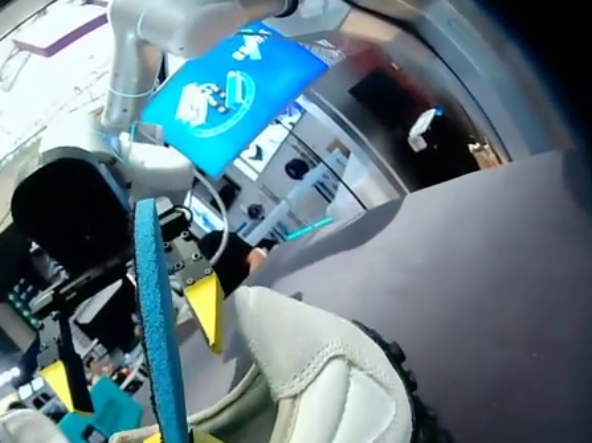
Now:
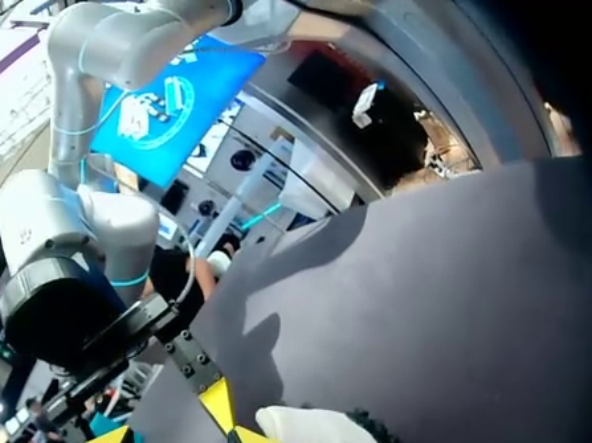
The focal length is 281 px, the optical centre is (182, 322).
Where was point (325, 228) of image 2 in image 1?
[360, 218]
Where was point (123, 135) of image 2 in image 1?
[181, 120]
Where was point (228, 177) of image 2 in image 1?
[280, 184]
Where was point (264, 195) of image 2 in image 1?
[312, 206]
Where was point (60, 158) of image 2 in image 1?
[112, 119]
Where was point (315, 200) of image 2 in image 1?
hidden
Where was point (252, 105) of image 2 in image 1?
[312, 112]
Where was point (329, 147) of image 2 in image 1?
[382, 165]
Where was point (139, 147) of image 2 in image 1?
[195, 134]
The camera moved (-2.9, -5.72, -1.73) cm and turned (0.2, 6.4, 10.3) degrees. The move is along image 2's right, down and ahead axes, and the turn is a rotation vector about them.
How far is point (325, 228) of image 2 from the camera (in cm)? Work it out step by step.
Same point in image 1: (360, 218)
Lens distortion: too large to triangulate
Estimated depth ≈ 44.3 cm
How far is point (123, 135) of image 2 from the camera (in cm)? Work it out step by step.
Same point in image 1: (181, 120)
Lens distortion: too large to triangulate
Estimated depth ≈ 129.1 cm
